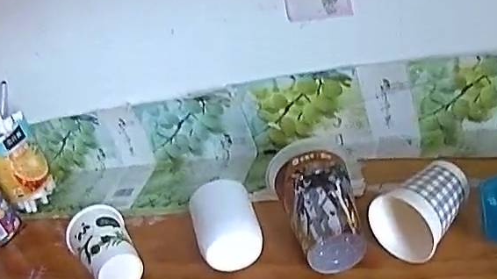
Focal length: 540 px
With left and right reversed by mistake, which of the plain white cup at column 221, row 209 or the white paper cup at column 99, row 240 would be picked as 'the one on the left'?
the plain white cup

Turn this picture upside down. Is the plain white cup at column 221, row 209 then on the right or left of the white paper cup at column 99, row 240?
left

